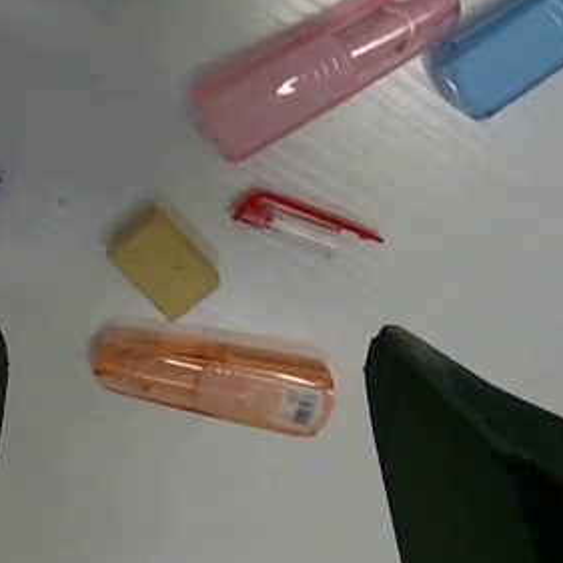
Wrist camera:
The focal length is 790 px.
(1) Looking from the bottom of the picture upward, is the beige eraser near (x=153, y=249) seen later than the blue pen near (x=527, y=39)?
Solution: no
(2) If the robot shifts sideways to the camera's left, does it go toward or away from the blue pen near (x=527, y=39)?
Solution: away from
(3) If this photo were mirrored left to right, would the beige eraser near (x=153, y=249) end up on the right half?
Solution: yes
(4) If a scanner read this picture from top to bottom, which of the beige eraser near (x=153, y=249) or the pink marker near (x=287, y=83) would get scanned last?
Solution: the beige eraser
